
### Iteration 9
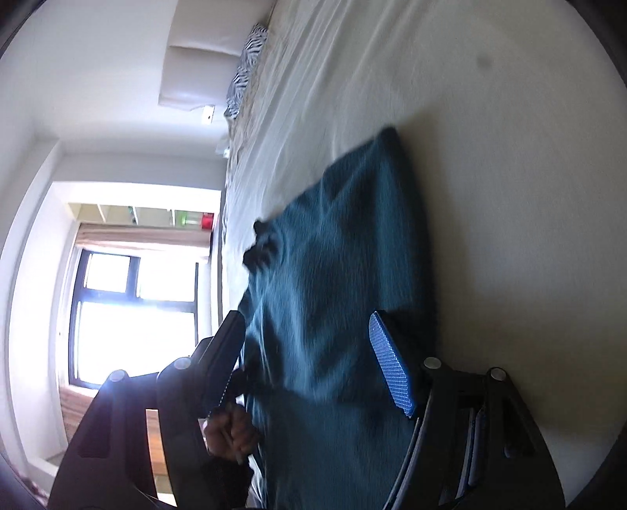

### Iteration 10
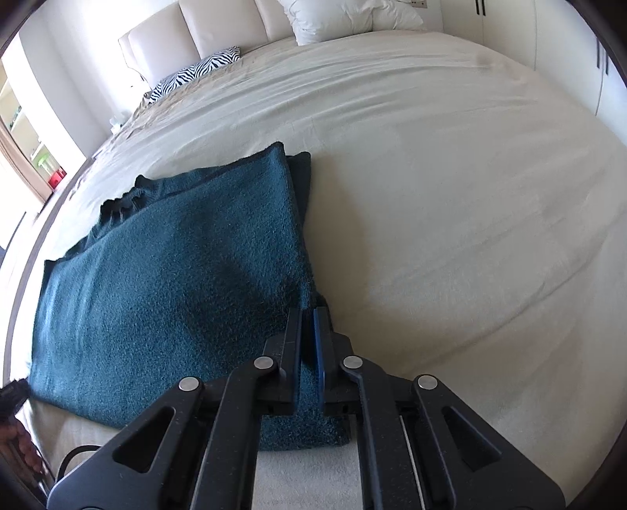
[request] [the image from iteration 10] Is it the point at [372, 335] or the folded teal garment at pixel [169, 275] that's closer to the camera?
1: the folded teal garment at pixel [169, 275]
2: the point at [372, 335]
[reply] 2
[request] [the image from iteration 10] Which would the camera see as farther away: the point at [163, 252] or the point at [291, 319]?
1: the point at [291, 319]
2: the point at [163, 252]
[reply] 2
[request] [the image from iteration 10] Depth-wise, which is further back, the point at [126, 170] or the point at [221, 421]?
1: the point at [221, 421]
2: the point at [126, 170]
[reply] 2
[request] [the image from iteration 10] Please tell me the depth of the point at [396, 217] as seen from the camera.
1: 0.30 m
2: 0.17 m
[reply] 2
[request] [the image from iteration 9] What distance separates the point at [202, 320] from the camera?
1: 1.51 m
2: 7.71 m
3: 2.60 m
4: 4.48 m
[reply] 3
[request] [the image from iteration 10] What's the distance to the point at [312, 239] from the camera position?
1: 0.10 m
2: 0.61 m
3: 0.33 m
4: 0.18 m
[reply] 4
